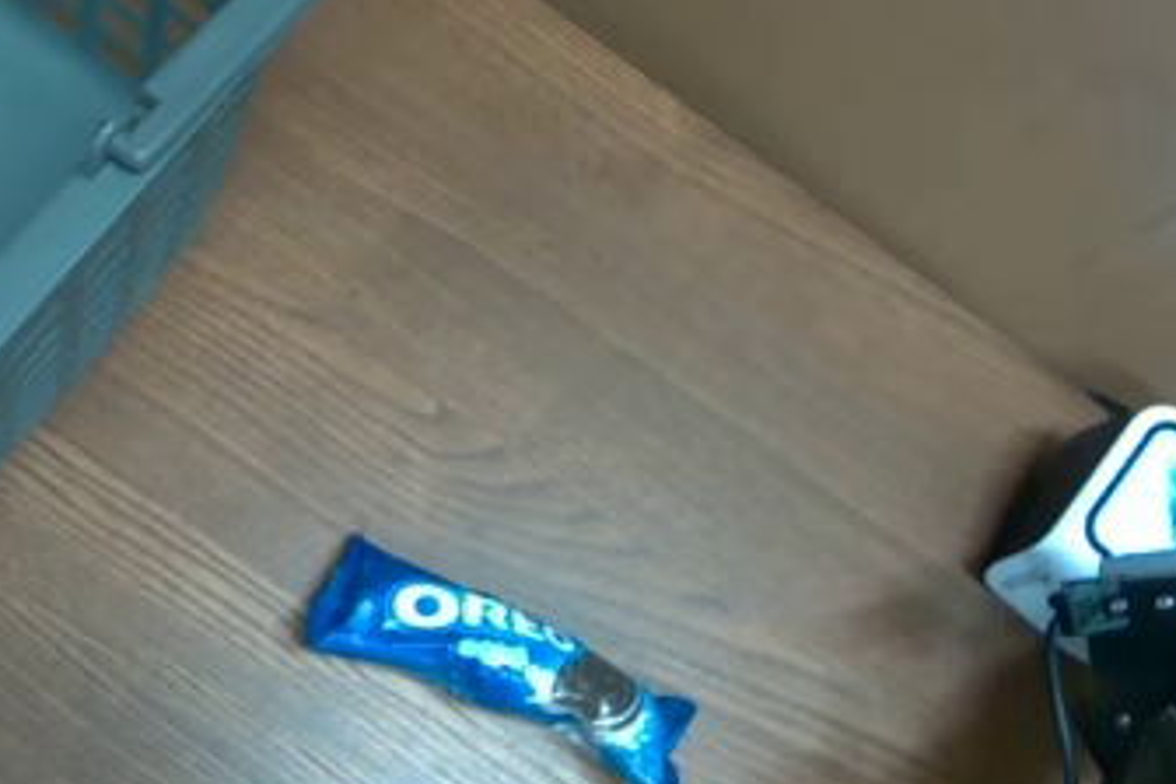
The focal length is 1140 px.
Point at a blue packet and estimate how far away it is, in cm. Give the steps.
Pixel: (400, 617)
Edge pixels: (328, 588), (674, 747)
Size in pixels = √((674 - 328)² + (747 - 588)²) = 381 px
Actual size ≈ 17.7 cm
Distance = focal length × actual size / size in pixels = 1140 × 17.7 / 381 = 53.0 cm
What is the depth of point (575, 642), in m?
0.531
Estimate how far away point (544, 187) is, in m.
0.648
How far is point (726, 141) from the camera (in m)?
0.696
